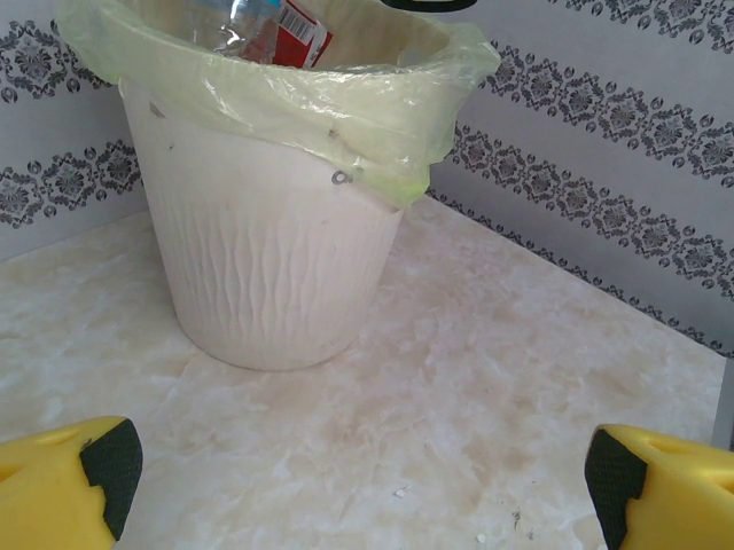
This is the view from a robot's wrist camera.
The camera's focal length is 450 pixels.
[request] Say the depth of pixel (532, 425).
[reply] 45.1 centimetres
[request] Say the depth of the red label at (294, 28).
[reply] 39.6 centimetres
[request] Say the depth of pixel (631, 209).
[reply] 63.9 centimetres
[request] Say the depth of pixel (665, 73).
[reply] 54.9 centimetres
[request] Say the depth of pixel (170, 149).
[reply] 29.5 centimetres
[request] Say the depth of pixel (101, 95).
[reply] 49.7 centimetres
